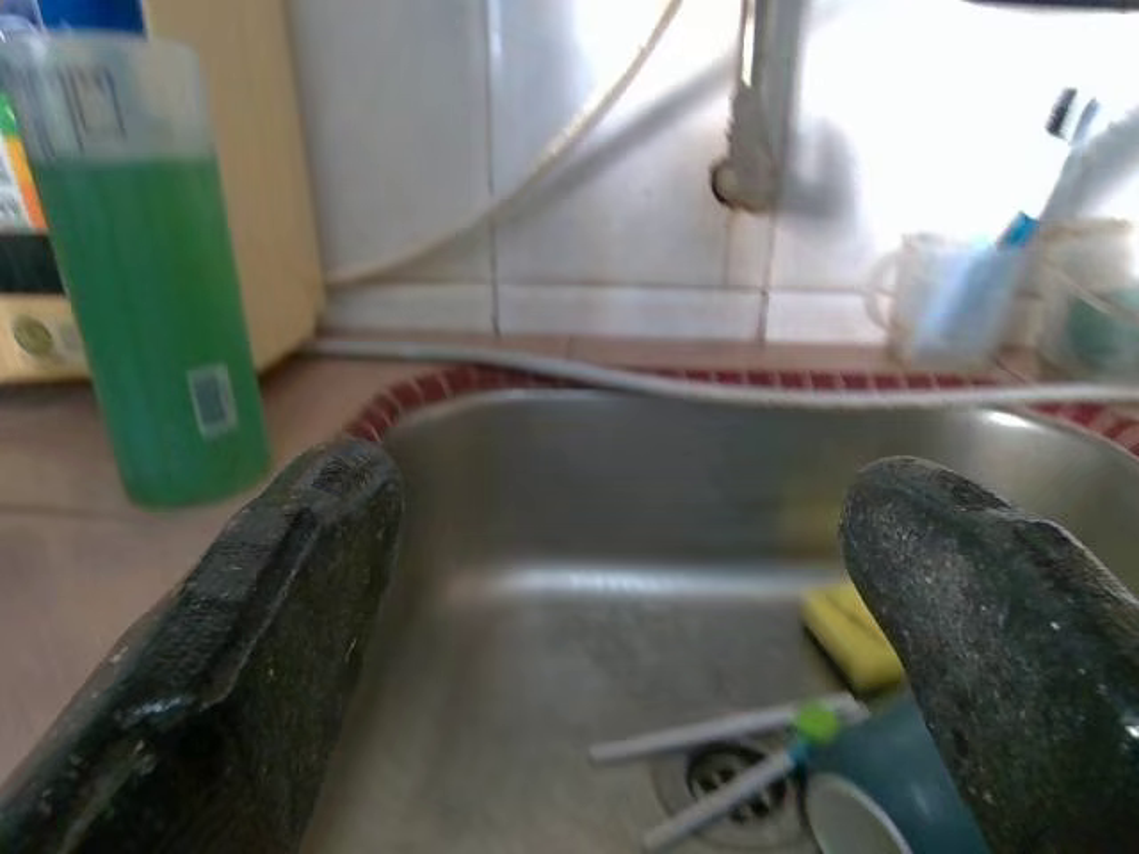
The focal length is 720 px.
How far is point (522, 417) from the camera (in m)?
0.446
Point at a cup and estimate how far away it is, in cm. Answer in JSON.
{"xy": [883, 796], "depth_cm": 28.0}
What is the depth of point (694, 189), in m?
0.475
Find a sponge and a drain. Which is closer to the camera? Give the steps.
Sponge: at (837, 614), depth ~ 43.7 cm
Drain: at (766, 822), depth ~ 34.5 cm
Comparison: 34.5 < 43.7
Answer: drain
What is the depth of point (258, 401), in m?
0.311
